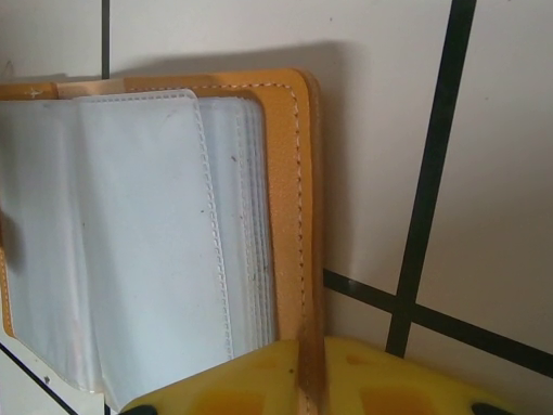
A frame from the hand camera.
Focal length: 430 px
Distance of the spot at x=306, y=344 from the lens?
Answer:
about 9.0 cm
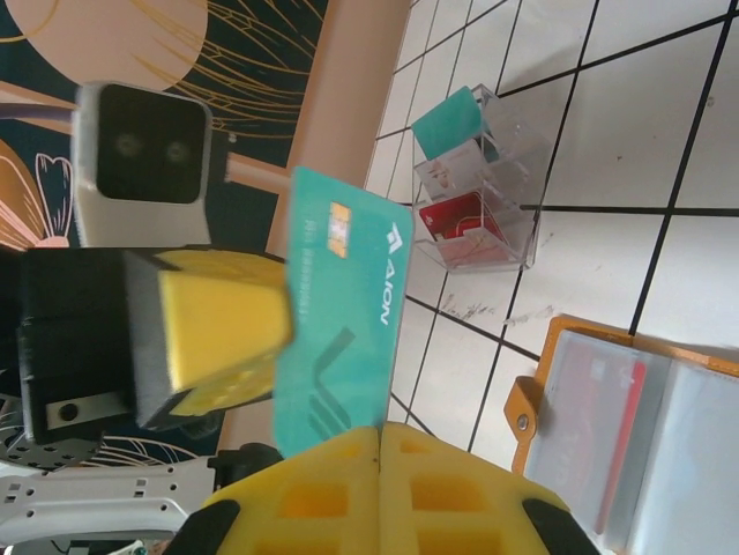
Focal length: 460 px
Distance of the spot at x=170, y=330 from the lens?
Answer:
about 12.3 cm
